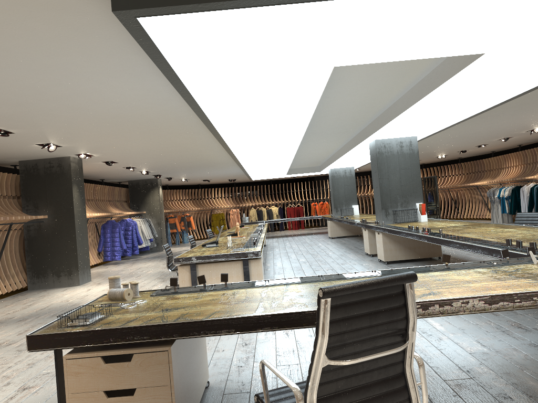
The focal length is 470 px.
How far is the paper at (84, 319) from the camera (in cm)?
270.5
